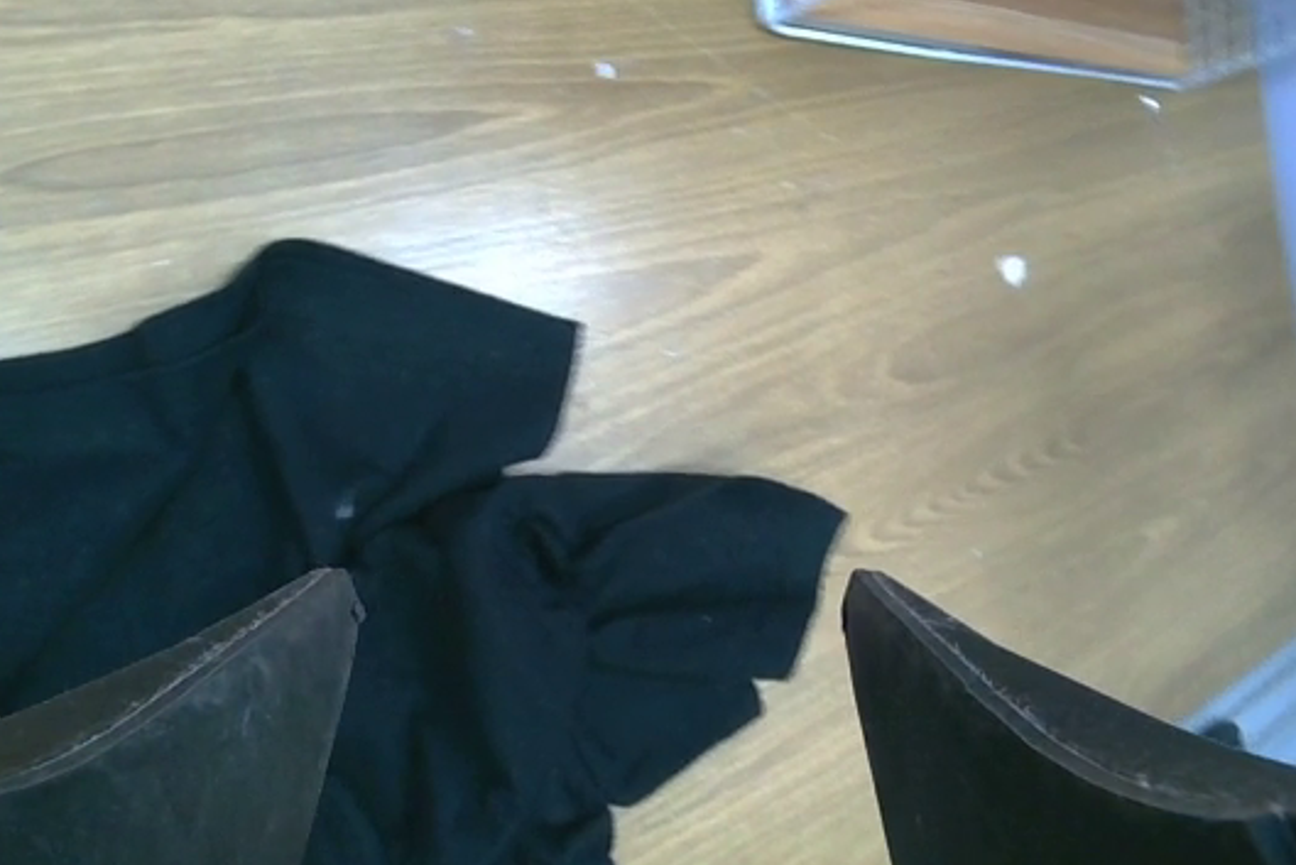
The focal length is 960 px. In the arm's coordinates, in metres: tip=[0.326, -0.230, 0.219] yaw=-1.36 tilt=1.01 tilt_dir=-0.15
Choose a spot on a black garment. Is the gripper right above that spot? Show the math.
Black garment: at (60, 510)
Going straight down, the gripper lands at: (335, 552)
Error right in the image ≈ -0.077 m
Error up in the image ≈ 0.012 m
Image right, in the arm's axes = (cos(yaw), sin(yaw)) = (cos(-1.36), sin(-1.36)) = (0.209, -0.978)
Image up, in the arm's axes = (-sin(yaw), cos(yaw)) = (0.978, 0.209)
Move = error right × image right + error up × image up = -0.077 × (0.209, -0.978) + 0.012 × (0.978, 0.209) = (-0.004, 0.078) m
Target = tip + move = (0.326, -0.230) + (-0.004, 0.078) = (0.322, -0.152) m
Length of the move = √((-0.004)² + 0.078²) = 0.078 m
Lined up (within 0.02 m)? 0.078 ≥ 0.02, so no
